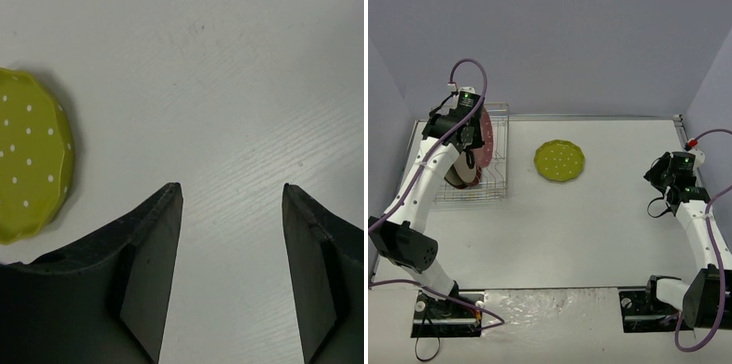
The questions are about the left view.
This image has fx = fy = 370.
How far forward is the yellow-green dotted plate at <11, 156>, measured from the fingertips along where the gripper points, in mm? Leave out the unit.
174
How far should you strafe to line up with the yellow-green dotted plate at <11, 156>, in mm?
left 251
